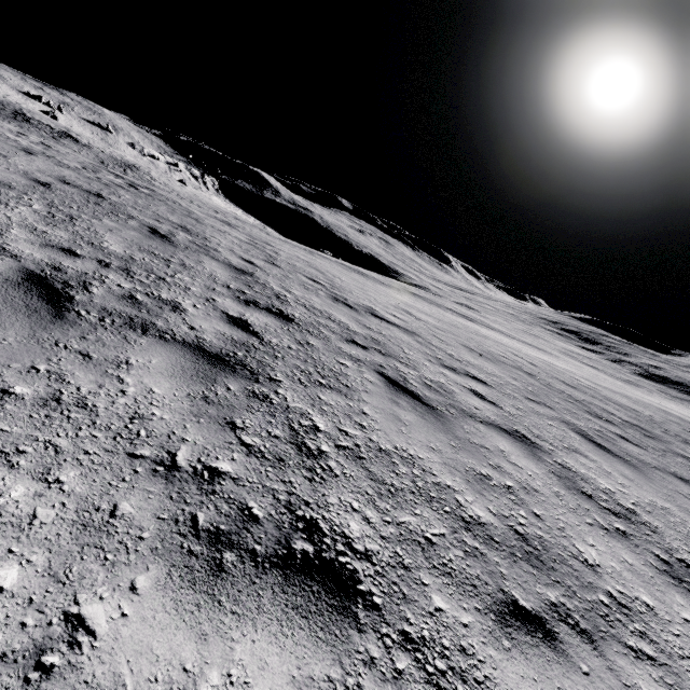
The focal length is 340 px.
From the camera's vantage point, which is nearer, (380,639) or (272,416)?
(380,639)

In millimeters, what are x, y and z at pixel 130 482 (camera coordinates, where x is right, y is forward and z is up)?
(-1165, 1878, -748)

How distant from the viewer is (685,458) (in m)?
7.94

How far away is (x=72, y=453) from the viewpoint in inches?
74.5

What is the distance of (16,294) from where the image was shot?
3025mm

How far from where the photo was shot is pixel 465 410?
196 inches

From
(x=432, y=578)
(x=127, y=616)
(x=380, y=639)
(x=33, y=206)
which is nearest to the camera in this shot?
(x=127, y=616)

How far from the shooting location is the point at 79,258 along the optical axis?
169 inches

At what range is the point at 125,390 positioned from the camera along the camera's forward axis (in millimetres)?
2504

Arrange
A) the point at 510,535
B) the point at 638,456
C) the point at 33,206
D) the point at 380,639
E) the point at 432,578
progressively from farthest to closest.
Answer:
the point at 638,456, the point at 33,206, the point at 510,535, the point at 432,578, the point at 380,639

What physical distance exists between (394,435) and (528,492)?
4.98ft

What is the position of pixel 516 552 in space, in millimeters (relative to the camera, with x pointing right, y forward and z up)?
(1312, 2633, -1584)

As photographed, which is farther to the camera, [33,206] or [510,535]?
[33,206]

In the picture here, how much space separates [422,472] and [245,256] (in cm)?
720

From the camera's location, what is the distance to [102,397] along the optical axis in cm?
236

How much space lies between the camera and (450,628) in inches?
73.1

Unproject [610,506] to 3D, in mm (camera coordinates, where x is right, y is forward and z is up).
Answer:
(3108, 4035, -1885)

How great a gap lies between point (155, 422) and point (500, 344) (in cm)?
1461

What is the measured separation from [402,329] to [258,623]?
23.8 ft

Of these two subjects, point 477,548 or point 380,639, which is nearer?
point 380,639

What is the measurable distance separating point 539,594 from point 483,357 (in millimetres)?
7622

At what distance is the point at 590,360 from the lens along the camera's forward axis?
226 ft

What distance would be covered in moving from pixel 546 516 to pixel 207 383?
3.36 metres
